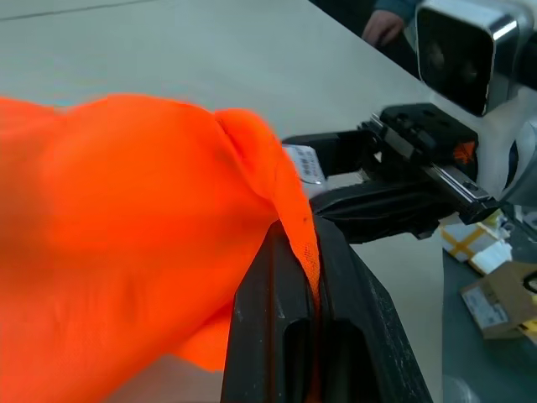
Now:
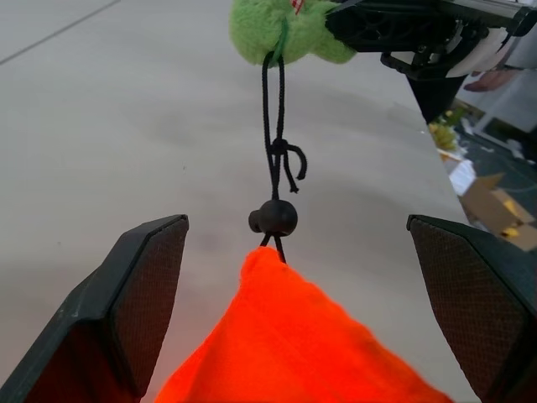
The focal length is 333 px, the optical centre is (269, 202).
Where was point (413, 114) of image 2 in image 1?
hidden
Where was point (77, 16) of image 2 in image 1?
out of view
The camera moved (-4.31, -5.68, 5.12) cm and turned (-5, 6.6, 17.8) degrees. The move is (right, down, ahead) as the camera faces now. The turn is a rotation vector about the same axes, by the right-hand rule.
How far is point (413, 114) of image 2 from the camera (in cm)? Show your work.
In image 1: hidden, so can't triangulate
Depth ≈ 41.7 cm
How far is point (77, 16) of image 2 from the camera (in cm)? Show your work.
In image 1: out of view, so can't triangulate
Depth ≈ 31.4 cm
